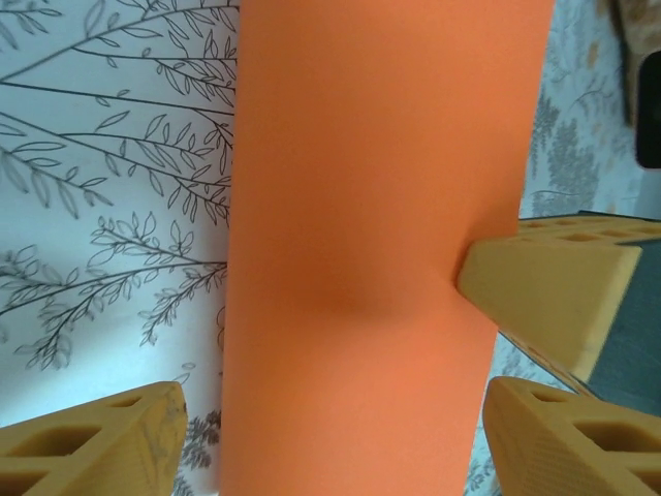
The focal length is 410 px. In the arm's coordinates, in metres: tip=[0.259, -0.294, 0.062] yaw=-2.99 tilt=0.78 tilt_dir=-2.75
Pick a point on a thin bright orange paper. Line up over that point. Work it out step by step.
Thin bright orange paper: pixel (386, 111)
Where the gripper would land: (268, 357)
Error right in the picture ≈ 0.026 m
Error up in the picture ≈ 0.064 m
Picture right, in the arm's axes = (cos(yaw), sin(yaw)) = (cos(-2.99), sin(-2.99)) = (-0.989, -0.151)
Picture up, in the arm's axes = (-sin(yaw), cos(yaw)) = (0.151, -0.989)
Move = error right · picture right + error up · picture up = 0.026 · (-0.989, -0.151) + 0.064 · (0.151, -0.989) = (-0.016, -0.067) m
New position = tip + move = (0.259, -0.294) + (-0.016, -0.067) = (0.243, -0.361) m
Distance to move = √((-0.016)² + (-0.067)²) = 0.069 m
Already lined up (within 0.02 m)? 0.069 ≥ 0.02, so no
